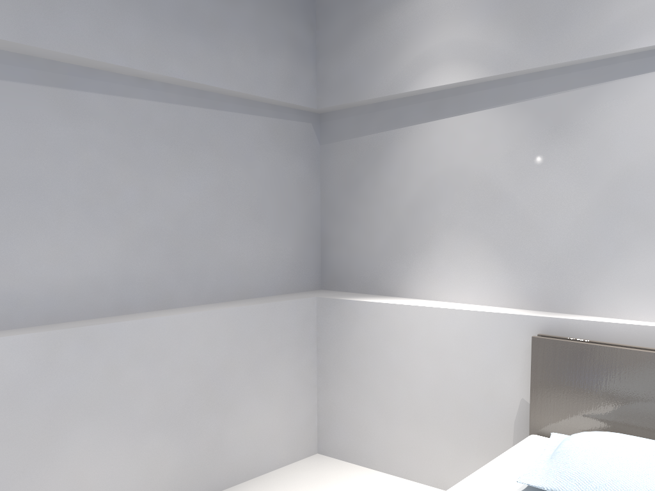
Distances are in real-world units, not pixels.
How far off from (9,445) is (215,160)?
1578mm

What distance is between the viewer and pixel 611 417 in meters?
2.20

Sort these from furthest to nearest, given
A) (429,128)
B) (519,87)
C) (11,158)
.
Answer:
(429,128) → (519,87) → (11,158)

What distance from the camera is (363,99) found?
316 cm

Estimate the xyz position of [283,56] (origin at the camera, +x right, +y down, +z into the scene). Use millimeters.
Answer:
(-249, -1057, 3173)

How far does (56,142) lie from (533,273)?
2182mm

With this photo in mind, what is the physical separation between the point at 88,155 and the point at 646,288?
242 centimetres

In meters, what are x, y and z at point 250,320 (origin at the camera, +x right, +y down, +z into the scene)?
(-0.39, 0.38, 2.90)

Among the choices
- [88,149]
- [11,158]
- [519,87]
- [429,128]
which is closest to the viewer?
[11,158]

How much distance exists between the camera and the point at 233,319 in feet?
9.26

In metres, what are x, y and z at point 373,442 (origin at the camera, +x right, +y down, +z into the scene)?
(0.24, 1.05, 3.02)

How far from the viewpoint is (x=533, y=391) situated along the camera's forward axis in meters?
2.42

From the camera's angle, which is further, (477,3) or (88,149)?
(477,3)

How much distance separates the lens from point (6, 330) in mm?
2231

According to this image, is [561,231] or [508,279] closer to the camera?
[561,231]

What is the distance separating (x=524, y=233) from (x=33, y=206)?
7.06 feet

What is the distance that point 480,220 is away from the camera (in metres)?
2.81

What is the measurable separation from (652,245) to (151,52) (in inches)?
90.4

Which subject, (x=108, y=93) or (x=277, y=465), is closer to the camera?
(x=108, y=93)

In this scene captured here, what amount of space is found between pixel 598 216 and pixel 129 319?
81.9 inches

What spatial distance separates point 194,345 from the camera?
2673 millimetres

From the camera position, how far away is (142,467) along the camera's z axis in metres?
2.50

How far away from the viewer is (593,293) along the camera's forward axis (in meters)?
2.46
